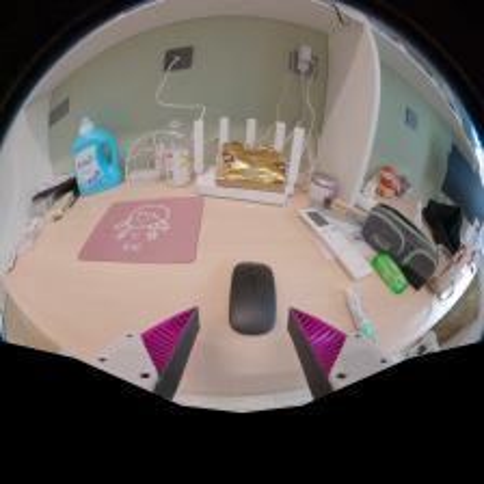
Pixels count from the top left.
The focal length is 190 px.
Operator: If a box is put right beside the black mouse on its left-hand side in the picture, is it horizontally closer to the blue detergent bottle at (93, 173) than the black mouse is?
[a] yes
[b] no
Robot: a
Operator: Slicing the image top to bottom at a point between the black mouse and the blue detergent bottle at (93, 173), would the black mouse be in the right or left half?
[a] right
[b] left
Robot: a
Operator: A caption banner slides in from one edge of the photo. From which edge, top or bottom, must it come to cover the blue detergent bottle at (93, 173) before the black mouse?
[a] bottom
[b] top
Robot: b
Operator: Once the picture is rotated 180 degrees, which would have the larger top-origin y pixel value, the white router or the black mouse?
[a] the white router
[b] the black mouse
Robot: a
Operator: Assuming the black mouse and the white router were identical in real size, which would cover fewer pixels, the white router or the black mouse?
[a] the white router
[b] the black mouse
Robot: a
